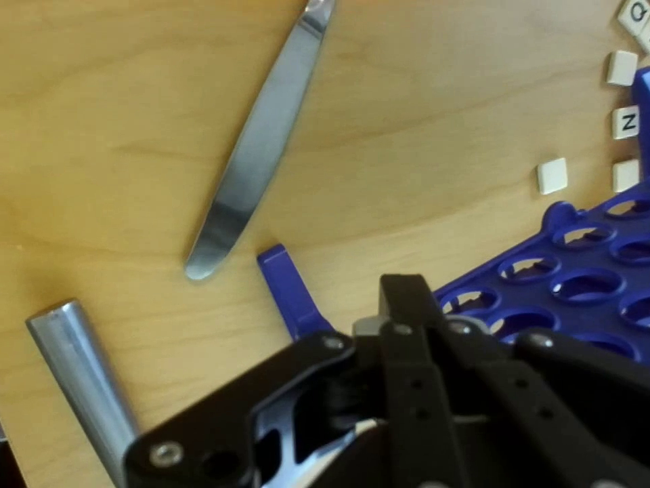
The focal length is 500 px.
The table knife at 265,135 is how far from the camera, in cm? I'd say 23.7 centimeters.
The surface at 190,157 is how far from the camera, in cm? I'd say 23.4 centimeters.
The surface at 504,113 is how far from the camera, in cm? I'd say 29.3 centimeters.
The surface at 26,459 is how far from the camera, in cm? I'd say 23.3 centimeters.
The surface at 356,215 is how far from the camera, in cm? I'd say 27.1 centimeters.
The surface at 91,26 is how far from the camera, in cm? I'd say 21.0 centimeters.
